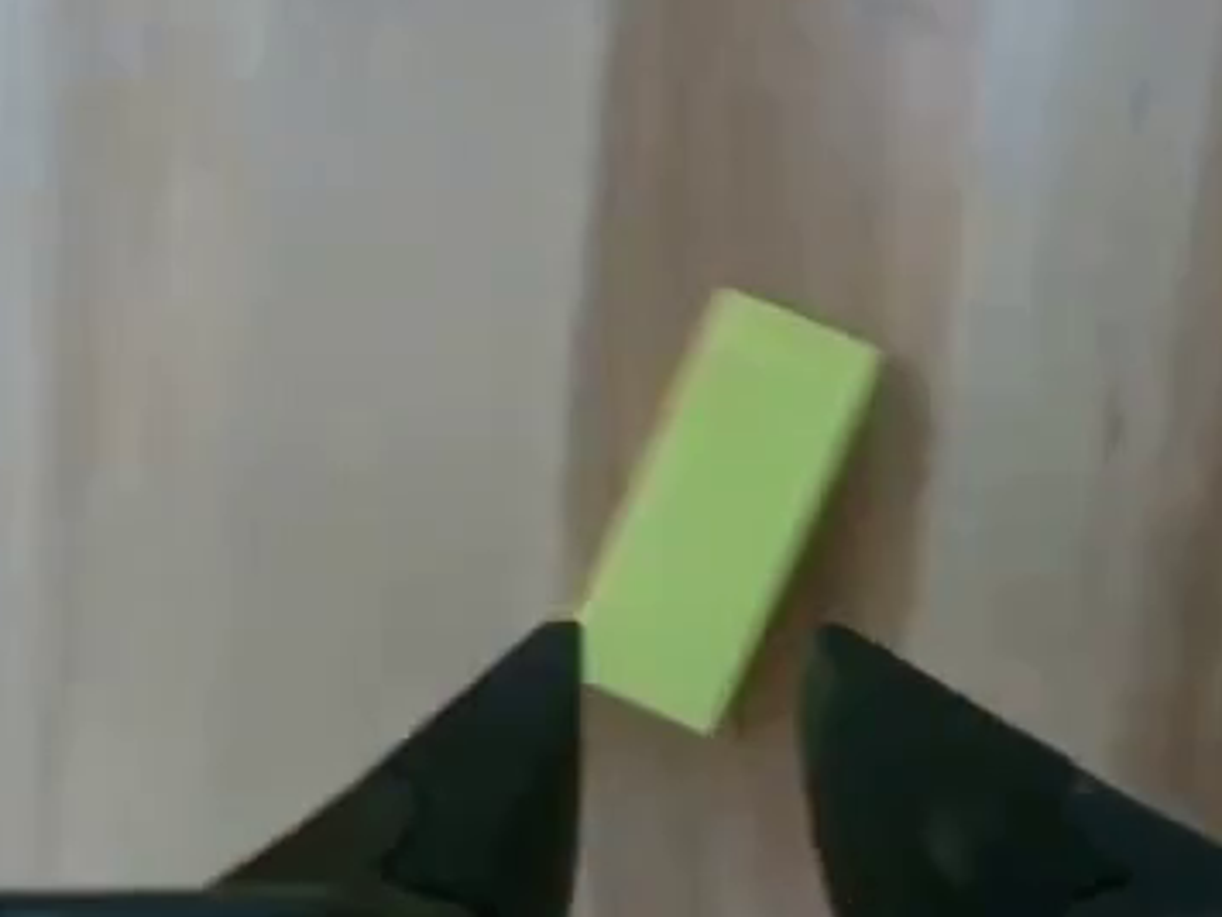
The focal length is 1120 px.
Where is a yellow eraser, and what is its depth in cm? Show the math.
Location: (743, 461)
Opposite edges: (638, 701), (803, 320)
Apparent span = √((803 − 638)² + (701 − 320)²) = 415 px
Actual span ≈ 4.7 cm
Distance = focal length × actual span / apparent span = 1120 × 4.7 / 415 = 12.7 cm
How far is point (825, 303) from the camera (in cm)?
13.1
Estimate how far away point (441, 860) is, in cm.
6.1
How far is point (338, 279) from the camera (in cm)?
14.1
